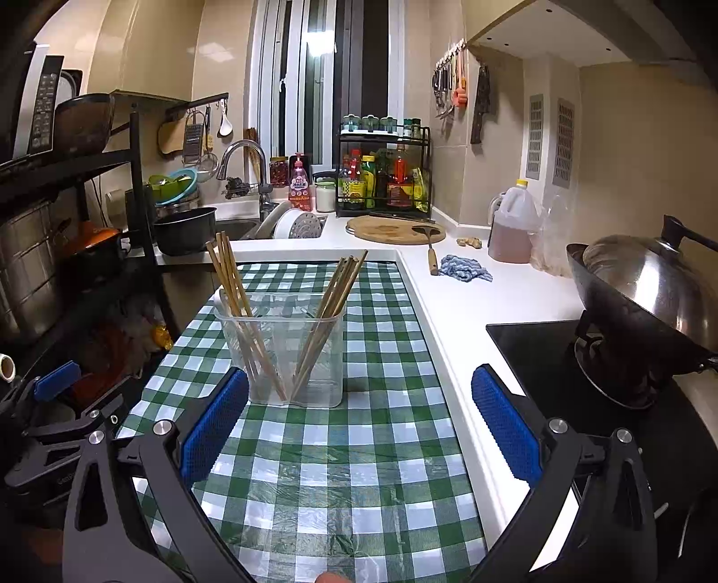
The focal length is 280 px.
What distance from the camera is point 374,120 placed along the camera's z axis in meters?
1.00

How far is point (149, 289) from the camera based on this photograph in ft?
2.57

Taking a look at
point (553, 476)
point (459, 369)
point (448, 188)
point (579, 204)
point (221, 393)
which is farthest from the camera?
point (448, 188)

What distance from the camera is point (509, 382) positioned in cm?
32.6

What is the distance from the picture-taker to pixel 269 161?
1289 millimetres

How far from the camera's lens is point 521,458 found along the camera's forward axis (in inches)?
2.50

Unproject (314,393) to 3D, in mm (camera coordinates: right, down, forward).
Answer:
(-60, 136, 355)

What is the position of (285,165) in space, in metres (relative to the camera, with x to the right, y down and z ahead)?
(-0.356, -0.621, 1.201)

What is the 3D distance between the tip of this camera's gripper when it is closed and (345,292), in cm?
16.2

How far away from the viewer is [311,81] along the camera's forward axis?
1.08 metres

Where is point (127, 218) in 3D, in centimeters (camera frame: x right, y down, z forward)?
(-93.8, -30.5, 79.0)

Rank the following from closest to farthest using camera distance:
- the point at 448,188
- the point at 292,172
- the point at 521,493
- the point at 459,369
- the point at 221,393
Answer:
the point at 221,393, the point at 521,493, the point at 459,369, the point at 448,188, the point at 292,172

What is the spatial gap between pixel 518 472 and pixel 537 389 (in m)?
0.32

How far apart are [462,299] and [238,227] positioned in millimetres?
972

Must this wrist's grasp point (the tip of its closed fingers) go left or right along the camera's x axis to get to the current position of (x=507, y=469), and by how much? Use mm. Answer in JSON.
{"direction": "right", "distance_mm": 154}

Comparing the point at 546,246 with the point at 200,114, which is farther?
the point at 200,114

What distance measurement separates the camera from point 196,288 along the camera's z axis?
0.83 m

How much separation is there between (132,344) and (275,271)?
0.62 m

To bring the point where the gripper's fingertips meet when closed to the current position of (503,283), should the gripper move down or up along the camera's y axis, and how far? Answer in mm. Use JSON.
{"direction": "up", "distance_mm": 60}

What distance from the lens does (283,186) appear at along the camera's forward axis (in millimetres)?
1231

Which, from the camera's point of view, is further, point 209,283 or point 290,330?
point 209,283

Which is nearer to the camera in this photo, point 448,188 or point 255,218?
point 448,188

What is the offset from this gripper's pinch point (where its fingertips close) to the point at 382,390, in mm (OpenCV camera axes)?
(35, 109, 265)

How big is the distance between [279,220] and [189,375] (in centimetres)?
66.1

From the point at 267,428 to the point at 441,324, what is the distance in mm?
321

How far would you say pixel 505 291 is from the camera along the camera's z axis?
574mm

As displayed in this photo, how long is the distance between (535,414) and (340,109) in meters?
1.45
